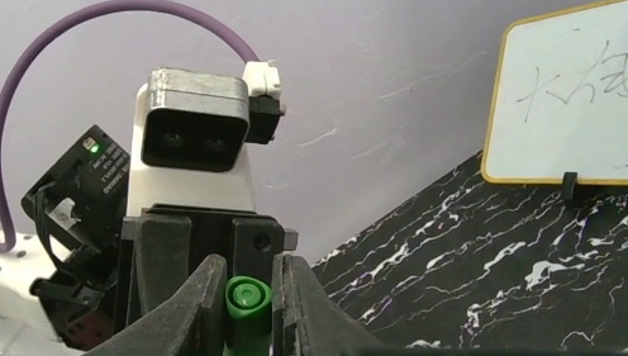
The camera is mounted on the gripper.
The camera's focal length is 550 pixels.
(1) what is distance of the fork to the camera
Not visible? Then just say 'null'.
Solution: null
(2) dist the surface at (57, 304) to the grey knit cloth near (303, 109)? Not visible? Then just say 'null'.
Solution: null
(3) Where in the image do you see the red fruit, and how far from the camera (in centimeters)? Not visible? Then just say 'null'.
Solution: null
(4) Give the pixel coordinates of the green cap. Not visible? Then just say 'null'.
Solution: (247, 330)
